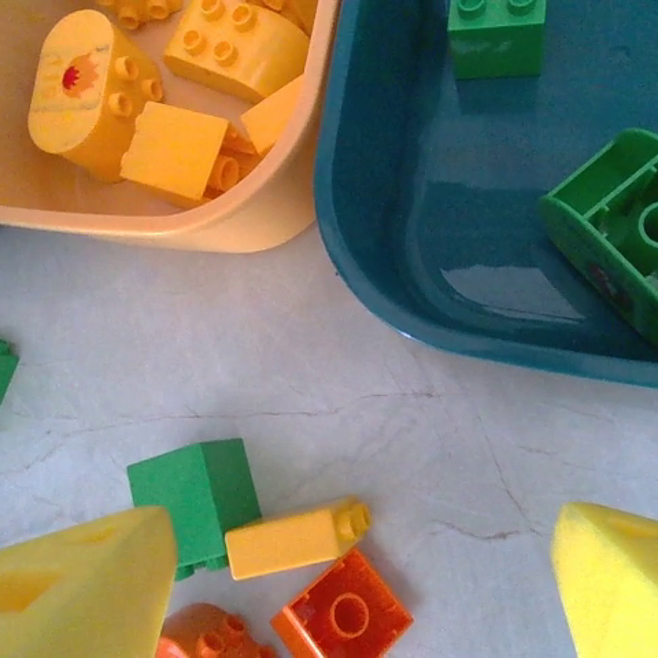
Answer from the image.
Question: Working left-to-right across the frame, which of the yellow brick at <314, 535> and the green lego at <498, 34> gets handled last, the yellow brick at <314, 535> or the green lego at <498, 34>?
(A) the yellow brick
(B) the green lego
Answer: B

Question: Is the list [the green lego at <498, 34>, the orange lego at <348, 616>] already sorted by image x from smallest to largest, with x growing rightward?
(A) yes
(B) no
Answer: B

